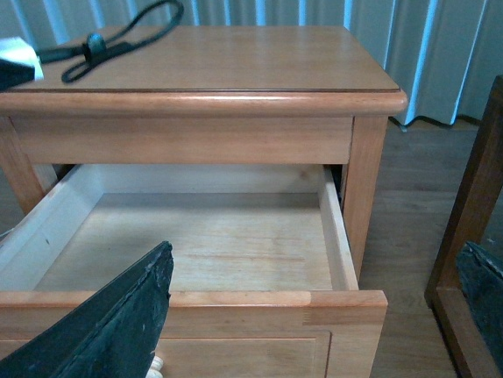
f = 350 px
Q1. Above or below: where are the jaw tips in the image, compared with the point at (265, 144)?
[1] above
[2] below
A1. 2

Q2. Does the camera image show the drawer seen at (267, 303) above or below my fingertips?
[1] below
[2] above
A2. 1

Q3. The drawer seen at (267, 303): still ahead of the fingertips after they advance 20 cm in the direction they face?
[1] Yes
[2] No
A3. 2

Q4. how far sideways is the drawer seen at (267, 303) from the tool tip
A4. Left 0.018 m.

